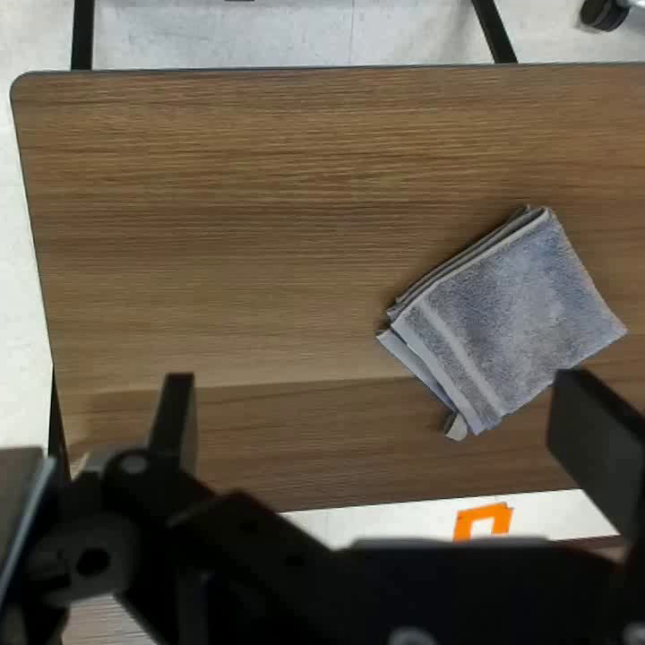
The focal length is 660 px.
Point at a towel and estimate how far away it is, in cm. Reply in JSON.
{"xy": [511, 322], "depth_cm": 63.6}
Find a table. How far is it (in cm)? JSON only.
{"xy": [247, 223], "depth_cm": 56.9}
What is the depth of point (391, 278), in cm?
61.1
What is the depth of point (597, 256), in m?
0.64
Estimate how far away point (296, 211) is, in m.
0.57
